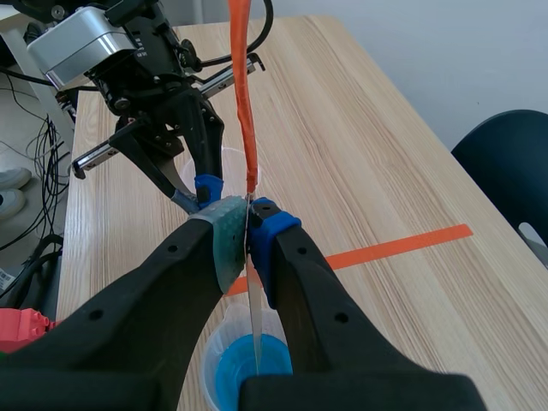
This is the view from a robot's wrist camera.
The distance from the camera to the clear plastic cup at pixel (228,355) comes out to 0.332 m.
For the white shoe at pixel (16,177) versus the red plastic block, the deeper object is the white shoe.
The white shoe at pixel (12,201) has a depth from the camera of 1.285 m.
